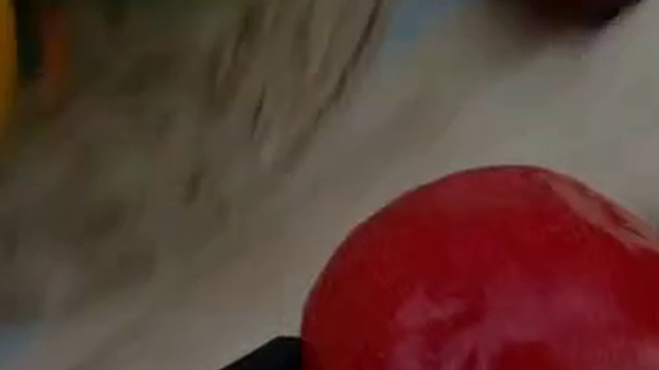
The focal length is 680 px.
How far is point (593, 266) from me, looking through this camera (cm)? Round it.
About 8 cm.
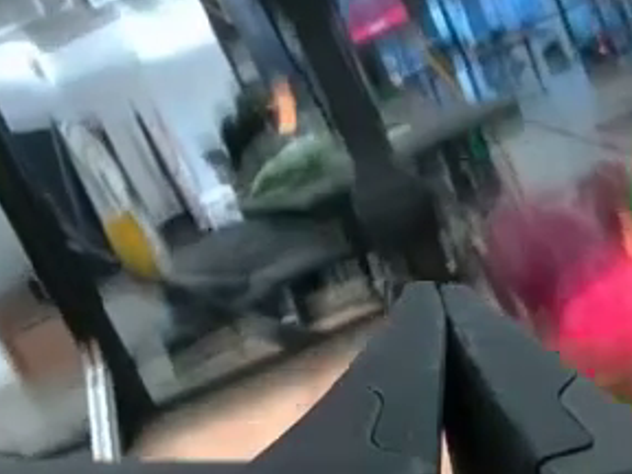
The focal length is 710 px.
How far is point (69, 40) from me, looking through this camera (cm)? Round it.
About 499 cm.
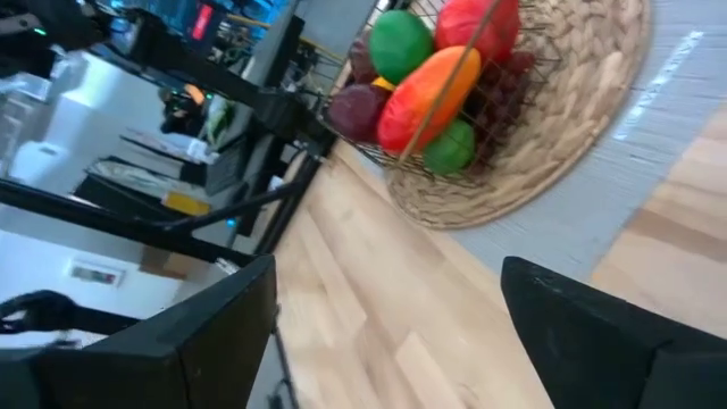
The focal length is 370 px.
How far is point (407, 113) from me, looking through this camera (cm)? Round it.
About 34 cm.
